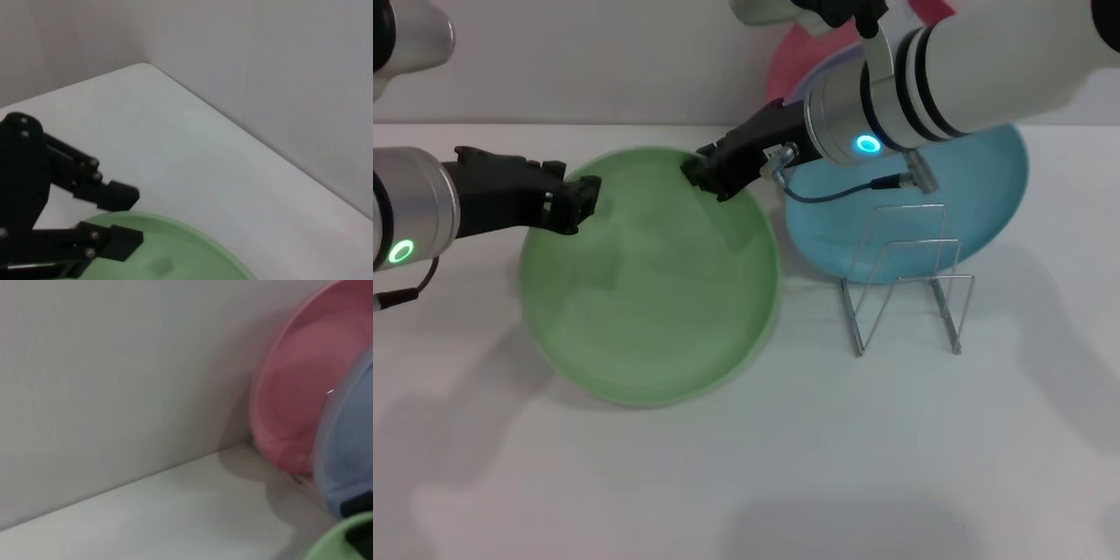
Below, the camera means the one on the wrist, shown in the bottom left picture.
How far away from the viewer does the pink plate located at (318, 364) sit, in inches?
18.3 in
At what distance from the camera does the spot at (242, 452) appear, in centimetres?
53.4 cm
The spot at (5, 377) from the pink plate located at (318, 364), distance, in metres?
0.283 m
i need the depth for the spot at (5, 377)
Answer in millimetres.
350 mm
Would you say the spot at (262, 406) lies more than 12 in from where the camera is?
yes
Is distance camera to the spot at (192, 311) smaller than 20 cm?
no
